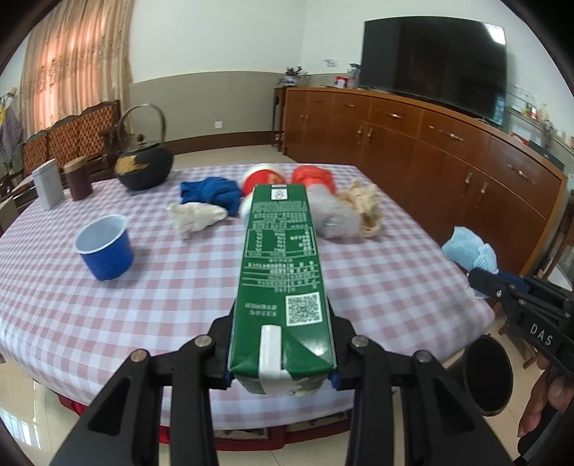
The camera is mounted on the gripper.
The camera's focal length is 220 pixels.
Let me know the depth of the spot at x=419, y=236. Looks like 30.9 cm.
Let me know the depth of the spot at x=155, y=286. Looks like 20.7 cm.
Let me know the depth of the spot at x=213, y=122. Looks like 220.3 cm.
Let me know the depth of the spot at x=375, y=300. Looks like 20.7 cm.
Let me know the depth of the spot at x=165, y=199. Looks like 37.2 cm.
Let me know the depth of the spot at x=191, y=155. Looks like 219.9 cm.
